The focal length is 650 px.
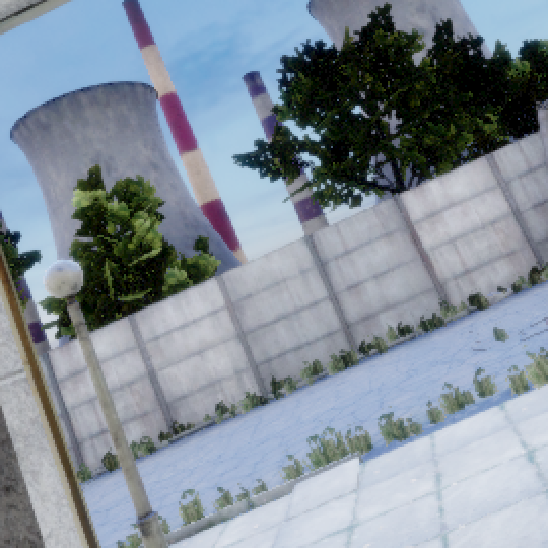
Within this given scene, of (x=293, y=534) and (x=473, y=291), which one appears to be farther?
(x=473, y=291)

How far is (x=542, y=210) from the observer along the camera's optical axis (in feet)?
58.7

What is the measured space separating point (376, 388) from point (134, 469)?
28.6 ft

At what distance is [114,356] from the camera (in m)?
20.7

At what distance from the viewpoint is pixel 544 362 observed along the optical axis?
938 cm

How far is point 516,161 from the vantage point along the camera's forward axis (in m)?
17.9

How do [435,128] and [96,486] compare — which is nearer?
[96,486]

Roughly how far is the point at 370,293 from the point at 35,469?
55.3 feet

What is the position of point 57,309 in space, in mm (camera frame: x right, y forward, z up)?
(-7940, 25747, -1034)

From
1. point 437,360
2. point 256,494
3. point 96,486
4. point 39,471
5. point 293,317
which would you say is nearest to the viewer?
point 39,471

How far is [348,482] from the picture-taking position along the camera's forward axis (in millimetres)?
8768

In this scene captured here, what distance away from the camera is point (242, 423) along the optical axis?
56.9 ft

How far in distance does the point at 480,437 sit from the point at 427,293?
35.7ft

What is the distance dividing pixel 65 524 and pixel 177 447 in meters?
16.1

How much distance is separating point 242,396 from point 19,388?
17.5 meters

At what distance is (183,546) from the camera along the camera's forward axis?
961cm

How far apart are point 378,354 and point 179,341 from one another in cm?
598

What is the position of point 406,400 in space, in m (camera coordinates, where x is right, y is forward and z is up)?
(2.31, 11.58, -2.05)

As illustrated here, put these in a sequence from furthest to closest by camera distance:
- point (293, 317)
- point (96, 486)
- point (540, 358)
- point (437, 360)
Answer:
point (293, 317) → point (96, 486) → point (437, 360) → point (540, 358)

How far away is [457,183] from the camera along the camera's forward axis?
18414 mm

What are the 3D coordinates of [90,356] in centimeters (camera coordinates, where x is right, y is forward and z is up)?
(-148, 571, -60)

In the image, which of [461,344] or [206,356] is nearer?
[461,344]

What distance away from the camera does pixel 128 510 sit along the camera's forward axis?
13.5 meters
